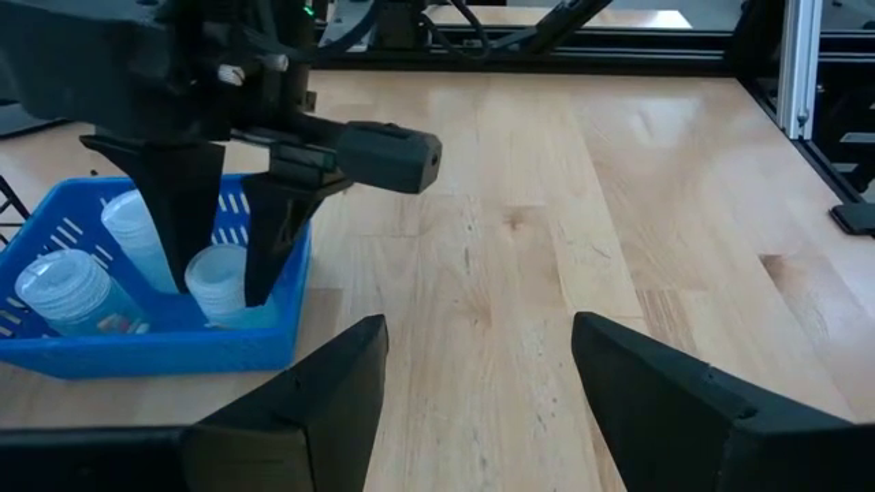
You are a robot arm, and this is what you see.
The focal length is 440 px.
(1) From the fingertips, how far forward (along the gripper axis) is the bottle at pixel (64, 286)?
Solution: 3.4 inches
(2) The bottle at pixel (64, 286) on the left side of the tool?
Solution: yes
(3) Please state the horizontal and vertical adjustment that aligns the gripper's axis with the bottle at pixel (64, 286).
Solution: left 7.2 inches; down 1.1 inches
